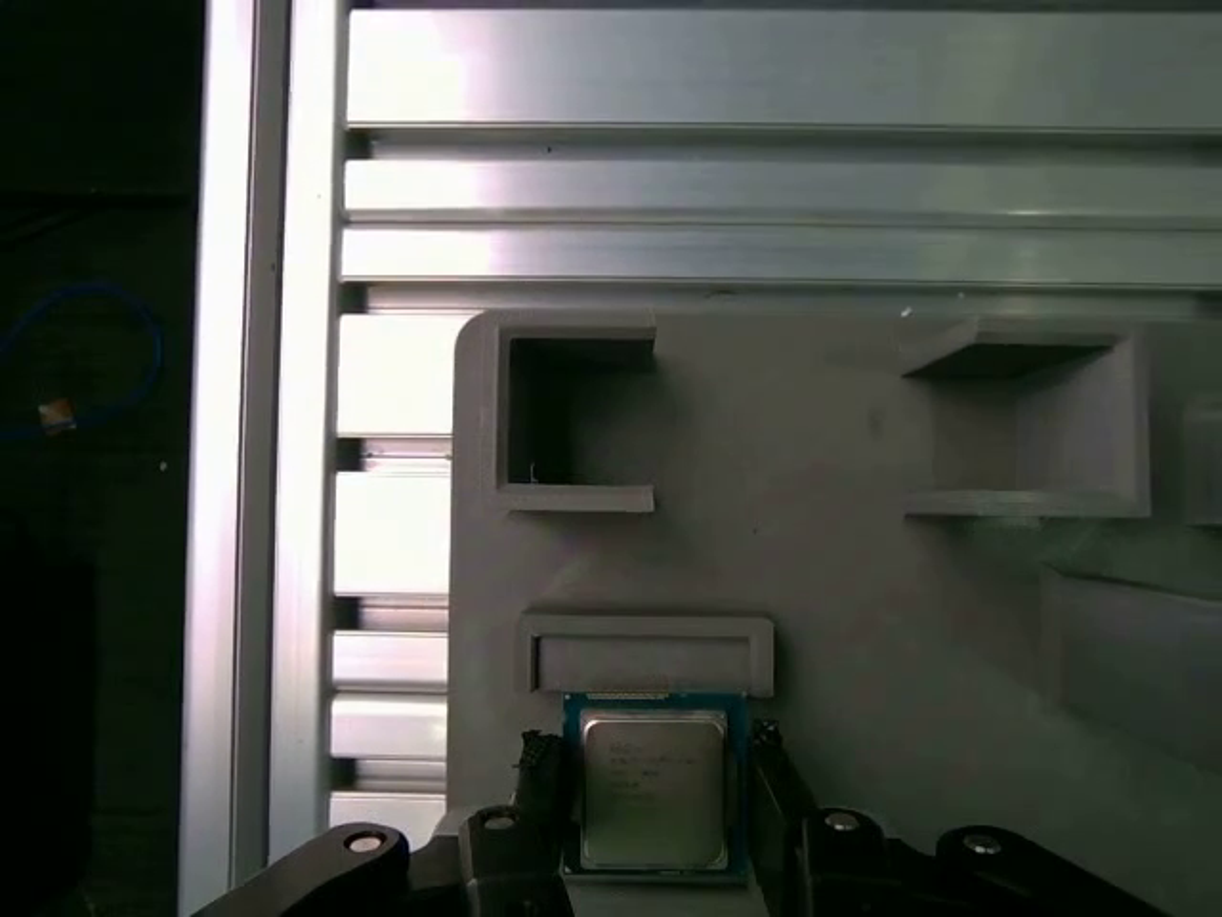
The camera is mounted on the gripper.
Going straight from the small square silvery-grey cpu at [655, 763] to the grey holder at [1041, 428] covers 11 cm.
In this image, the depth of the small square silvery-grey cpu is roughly 14 cm.
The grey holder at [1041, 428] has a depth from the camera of 17 cm.
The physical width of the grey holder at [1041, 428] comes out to 5 cm.
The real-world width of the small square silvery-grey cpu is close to 3 cm.
